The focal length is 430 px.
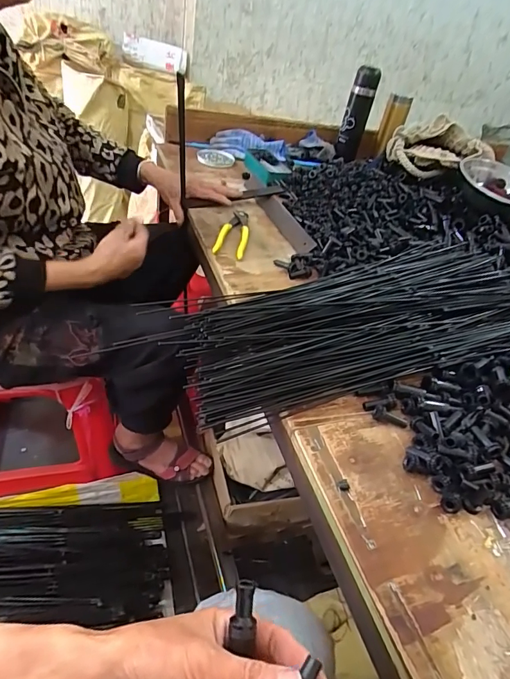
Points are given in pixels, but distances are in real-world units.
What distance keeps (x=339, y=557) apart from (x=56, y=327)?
1.796 ft

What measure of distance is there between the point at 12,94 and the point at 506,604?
0.858 m

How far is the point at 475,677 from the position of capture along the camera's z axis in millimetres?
314

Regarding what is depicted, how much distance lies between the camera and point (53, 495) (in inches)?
40.35

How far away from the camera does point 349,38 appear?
7.482 ft

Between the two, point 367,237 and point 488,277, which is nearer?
point 488,277

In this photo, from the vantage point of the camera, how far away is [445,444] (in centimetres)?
45.2

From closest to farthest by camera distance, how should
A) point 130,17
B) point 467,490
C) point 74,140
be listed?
1. point 467,490
2. point 74,140
3. point 130,17

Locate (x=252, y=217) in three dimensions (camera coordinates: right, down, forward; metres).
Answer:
(-0.006, -0.237, 0.833)

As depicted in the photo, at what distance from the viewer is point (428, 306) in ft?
2.006

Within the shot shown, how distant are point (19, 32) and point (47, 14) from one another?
15.4cm

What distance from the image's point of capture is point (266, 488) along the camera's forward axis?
975 mm

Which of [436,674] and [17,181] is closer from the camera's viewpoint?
[436,674]

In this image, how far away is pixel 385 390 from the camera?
1.675 feet

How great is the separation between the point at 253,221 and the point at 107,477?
719mm

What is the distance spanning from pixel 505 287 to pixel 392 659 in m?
0.543

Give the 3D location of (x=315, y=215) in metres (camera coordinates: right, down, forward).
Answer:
(0.118, -0.244, 0.839)

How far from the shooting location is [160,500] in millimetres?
1099

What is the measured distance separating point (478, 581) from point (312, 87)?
2.578 metres

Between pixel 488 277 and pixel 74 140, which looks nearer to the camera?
pixel 488 277

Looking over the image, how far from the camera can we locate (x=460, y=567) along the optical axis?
37.6 cm

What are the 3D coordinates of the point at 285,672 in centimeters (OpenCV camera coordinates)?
(1.8, 19.8, 25.3)

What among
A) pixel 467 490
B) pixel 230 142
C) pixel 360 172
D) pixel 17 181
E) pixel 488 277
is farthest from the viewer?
pixel 230 142
